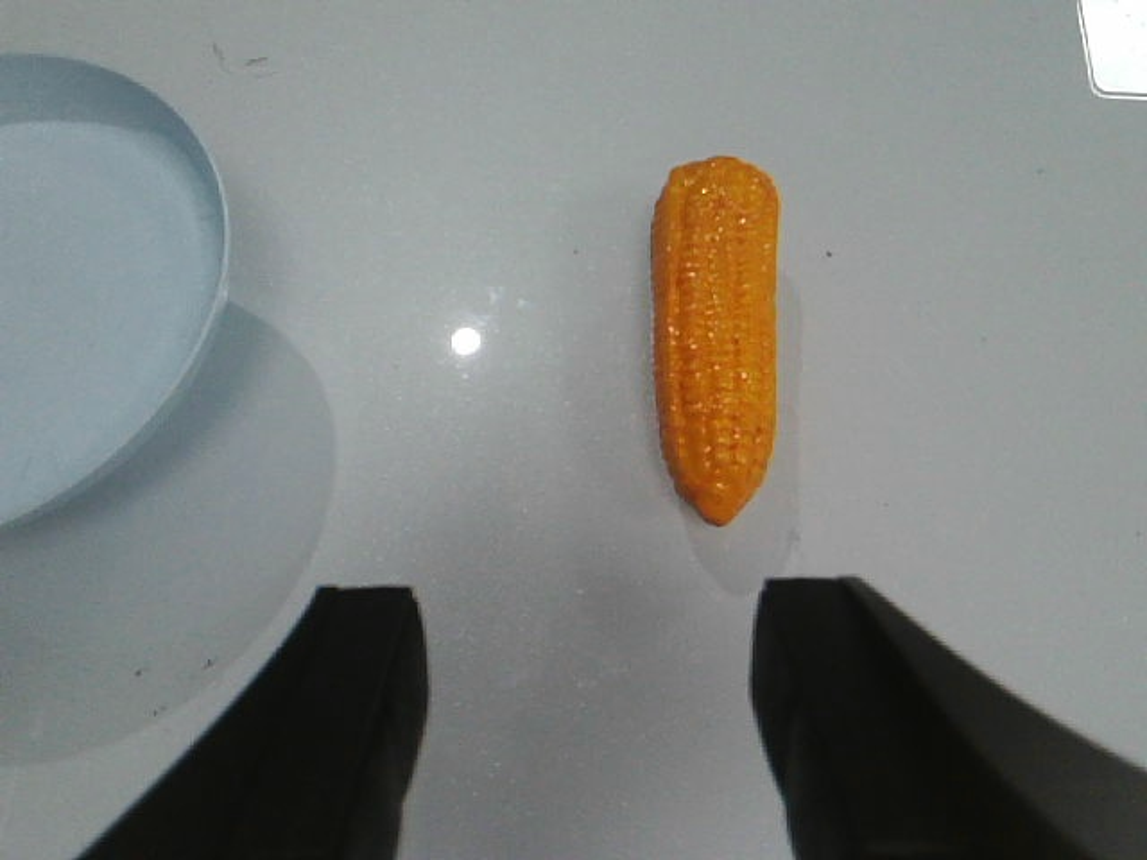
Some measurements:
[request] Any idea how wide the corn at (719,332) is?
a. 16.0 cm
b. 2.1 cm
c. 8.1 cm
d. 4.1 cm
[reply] d
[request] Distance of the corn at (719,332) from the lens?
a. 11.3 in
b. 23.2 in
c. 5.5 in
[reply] a
